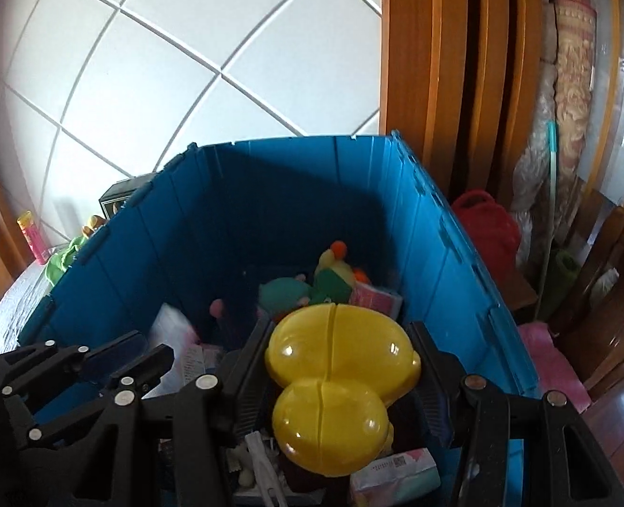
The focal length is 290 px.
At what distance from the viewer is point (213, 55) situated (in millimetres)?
617

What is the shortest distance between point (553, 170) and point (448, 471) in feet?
3.316

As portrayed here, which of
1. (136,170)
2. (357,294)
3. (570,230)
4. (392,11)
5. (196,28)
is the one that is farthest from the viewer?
(570,230)

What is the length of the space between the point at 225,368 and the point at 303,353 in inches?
1.06

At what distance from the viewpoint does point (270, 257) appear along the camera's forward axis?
0.650 m

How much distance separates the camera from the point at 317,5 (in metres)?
0.559

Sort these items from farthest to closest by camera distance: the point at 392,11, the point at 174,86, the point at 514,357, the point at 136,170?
the point at 136,170 > the point at 174,86 > the point at 392,11 > the point at 514,357

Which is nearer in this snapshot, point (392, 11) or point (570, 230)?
point (392, 11)

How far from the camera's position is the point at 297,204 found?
579mm

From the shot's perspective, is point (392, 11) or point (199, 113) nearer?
point (392, 11)

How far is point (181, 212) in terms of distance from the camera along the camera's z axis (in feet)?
1.486

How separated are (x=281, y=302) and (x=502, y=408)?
0.438 meters

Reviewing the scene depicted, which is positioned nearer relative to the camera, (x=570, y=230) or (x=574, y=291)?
(x=574, y=291)

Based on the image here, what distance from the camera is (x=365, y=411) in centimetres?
7.6

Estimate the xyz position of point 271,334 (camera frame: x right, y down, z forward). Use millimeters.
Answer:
(-15, 30, 106)

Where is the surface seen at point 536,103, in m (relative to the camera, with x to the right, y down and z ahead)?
(0.692, -0.480, 0.622)

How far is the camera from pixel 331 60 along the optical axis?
66.3 cm

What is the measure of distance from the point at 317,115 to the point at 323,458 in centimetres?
82.2

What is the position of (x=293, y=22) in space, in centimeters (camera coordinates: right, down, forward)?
(-6.6, -60.1, 58.6)

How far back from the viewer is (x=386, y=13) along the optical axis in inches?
20.12

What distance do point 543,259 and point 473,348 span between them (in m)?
1.095

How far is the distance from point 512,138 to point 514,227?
0.280 metres

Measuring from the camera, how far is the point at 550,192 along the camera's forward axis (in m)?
0.760
